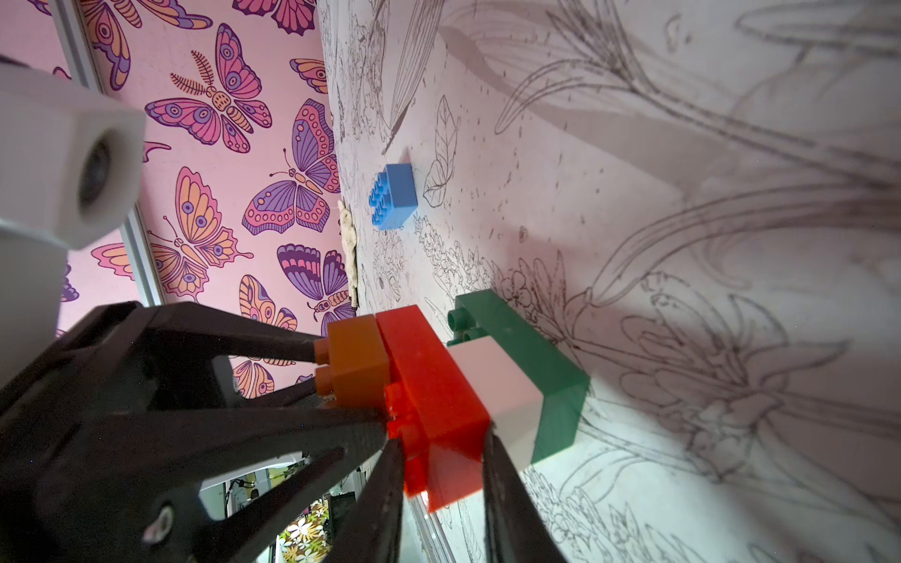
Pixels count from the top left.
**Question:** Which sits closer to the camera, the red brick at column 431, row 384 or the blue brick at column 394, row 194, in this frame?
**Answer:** The red brick.

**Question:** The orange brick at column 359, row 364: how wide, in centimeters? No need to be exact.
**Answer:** 2 cm.

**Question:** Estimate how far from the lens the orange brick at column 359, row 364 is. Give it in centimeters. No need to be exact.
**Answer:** 11 cm.

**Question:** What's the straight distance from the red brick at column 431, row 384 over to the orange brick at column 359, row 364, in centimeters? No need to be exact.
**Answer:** 3 cm.

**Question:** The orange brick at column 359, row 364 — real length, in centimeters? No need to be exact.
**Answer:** 3 cm.

